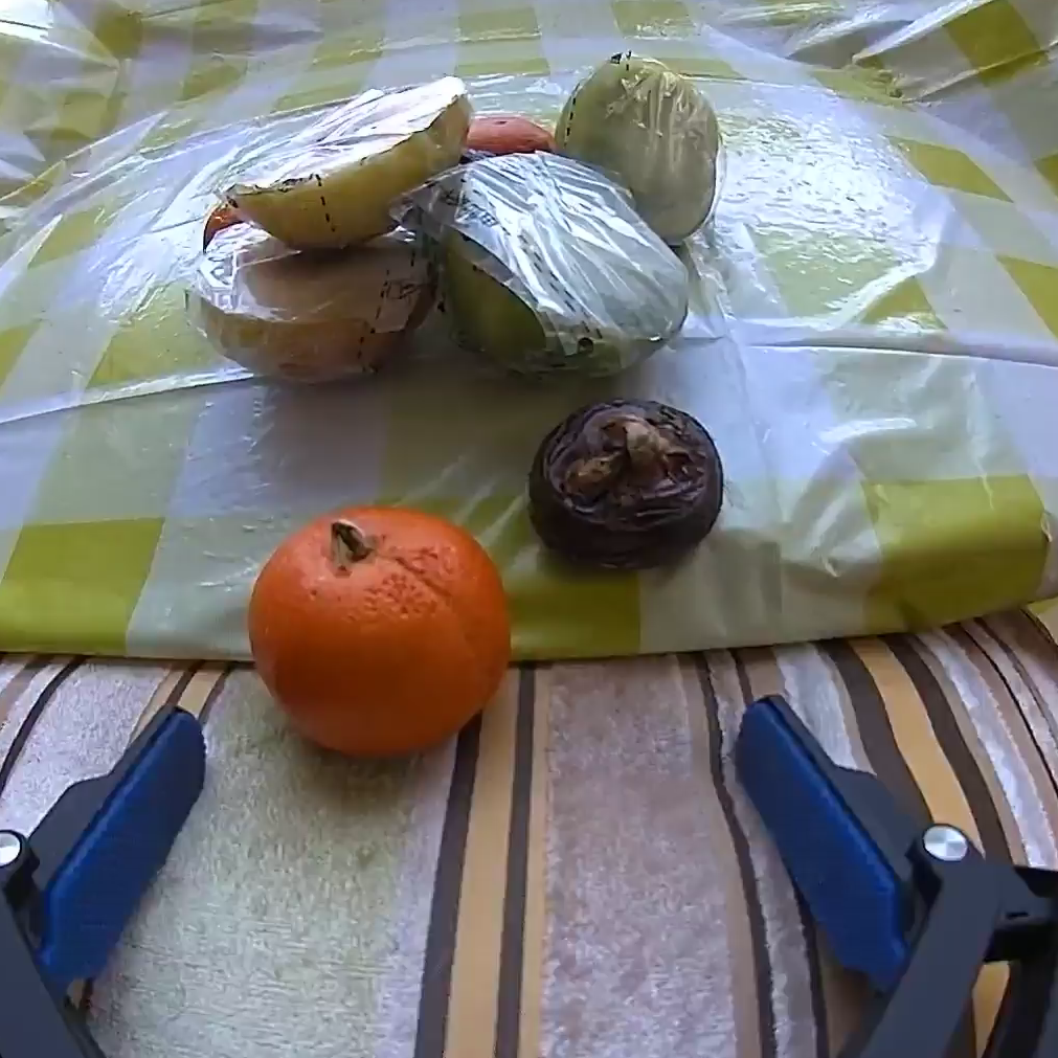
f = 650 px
The depth at the striped cloth located at <530, 960> is 82 mm.
The span of the orange fruit located at <379, 620> from edge to edge is 43 mm.
The distance from the camera to the orange fruit located at <379, 620> is 94 mm.
